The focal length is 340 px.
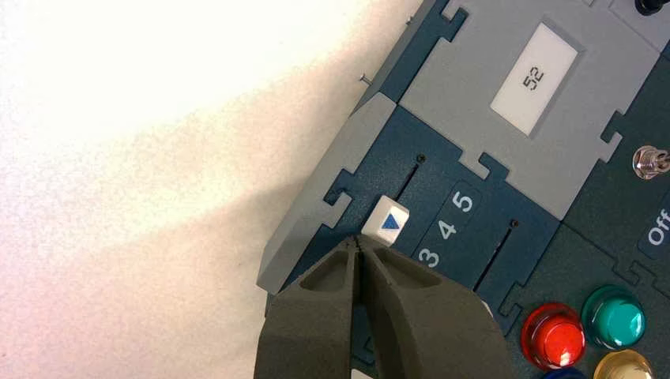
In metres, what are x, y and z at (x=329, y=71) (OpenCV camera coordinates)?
(-0.003, -0.082, 0.233)

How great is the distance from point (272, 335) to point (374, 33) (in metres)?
0.220

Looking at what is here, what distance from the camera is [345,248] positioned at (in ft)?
0.389

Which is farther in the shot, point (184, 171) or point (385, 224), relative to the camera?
point (184, 171)

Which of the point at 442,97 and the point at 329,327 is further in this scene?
the point at 442,97

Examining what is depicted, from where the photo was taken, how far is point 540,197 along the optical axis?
0.164 metres

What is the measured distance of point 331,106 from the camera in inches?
9.22

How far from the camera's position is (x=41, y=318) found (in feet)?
0.701

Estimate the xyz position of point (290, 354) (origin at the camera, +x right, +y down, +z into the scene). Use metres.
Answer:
(-0.009, 0.033, 0.069)

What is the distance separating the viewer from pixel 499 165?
16.0cm

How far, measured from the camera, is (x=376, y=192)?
0.152m

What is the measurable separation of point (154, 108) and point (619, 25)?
261 mm

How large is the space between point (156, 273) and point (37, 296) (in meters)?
0.072

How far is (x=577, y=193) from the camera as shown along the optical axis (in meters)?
0.167

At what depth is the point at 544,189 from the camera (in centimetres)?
16.4

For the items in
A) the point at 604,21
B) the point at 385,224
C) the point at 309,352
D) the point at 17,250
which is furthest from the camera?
the point at 17,250

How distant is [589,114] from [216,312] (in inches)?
9.65

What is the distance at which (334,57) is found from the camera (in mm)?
232

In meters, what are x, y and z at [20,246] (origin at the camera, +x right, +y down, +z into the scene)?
(-0.194, 0.034, 0.210)

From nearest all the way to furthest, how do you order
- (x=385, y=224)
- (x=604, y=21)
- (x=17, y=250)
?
(x=385, y=224)
(x=604, y=21)
(x=17, y=250)

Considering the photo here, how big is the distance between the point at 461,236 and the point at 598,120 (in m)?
0.092

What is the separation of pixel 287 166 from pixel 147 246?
0.105 metres

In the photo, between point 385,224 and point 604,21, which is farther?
point 604,21
